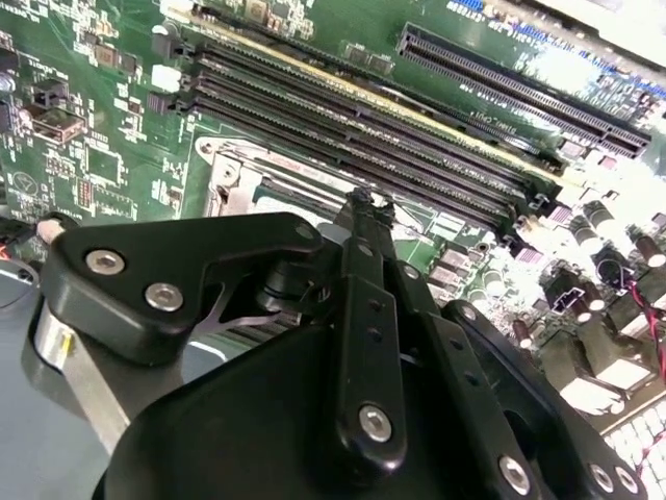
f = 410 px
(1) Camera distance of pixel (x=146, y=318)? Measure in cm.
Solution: 6.6 centimetres
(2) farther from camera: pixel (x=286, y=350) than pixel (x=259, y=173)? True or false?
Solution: false
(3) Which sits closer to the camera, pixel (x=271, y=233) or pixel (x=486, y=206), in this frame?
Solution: pixel (x=271, y=233)
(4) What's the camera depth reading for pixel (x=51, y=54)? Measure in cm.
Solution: 16.1 centimetres
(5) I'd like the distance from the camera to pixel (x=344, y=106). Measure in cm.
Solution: 15.2 centimetres
